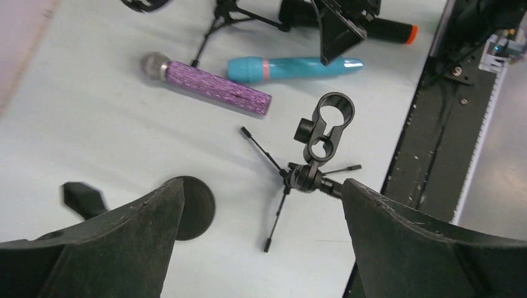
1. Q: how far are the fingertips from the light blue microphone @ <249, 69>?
33.9 centimetres
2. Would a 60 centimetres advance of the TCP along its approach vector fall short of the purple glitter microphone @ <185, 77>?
No
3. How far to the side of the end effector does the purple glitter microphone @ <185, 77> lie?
Left by 13.6 centimetres
